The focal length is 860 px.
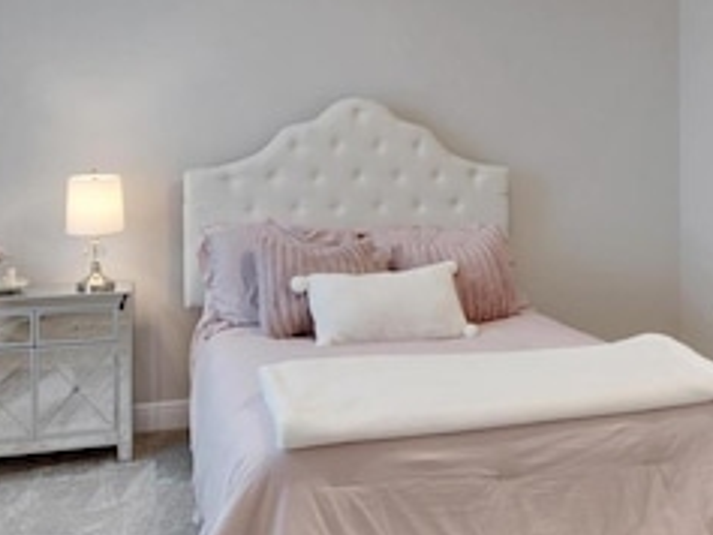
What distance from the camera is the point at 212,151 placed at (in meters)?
4.16

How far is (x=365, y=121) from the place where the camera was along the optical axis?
164 inches

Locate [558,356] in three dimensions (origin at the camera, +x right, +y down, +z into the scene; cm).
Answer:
(64, 27, 268)

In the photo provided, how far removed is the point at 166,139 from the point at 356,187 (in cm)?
92

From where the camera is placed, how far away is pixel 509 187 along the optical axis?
14.8 feet

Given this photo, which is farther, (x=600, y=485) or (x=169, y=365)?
(x=169, y=365)

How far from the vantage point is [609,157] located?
4.63 metres

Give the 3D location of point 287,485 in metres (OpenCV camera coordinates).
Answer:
(-0.15, 0.51, 2.16)

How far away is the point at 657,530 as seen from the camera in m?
2.36

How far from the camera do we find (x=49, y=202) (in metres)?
4.04

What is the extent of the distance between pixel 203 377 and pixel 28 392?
92 centimetres

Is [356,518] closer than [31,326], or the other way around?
[356,518]

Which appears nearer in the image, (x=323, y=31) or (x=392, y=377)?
(x=392, y=377)

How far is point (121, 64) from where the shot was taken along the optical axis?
404cm

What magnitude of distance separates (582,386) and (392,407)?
1.79ft

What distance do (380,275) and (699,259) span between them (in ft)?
6.95

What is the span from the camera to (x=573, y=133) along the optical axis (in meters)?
4.57

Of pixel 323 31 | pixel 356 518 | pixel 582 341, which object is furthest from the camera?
pixel 323 31

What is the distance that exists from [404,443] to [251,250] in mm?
1612

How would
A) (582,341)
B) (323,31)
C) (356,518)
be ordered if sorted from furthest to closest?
(323,31)
(582,341)
(356,518)

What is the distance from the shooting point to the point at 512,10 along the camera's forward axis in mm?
4418

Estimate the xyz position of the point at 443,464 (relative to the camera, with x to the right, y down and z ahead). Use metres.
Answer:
(0.23, 0.49, 2.23)

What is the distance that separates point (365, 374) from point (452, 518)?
0.49m
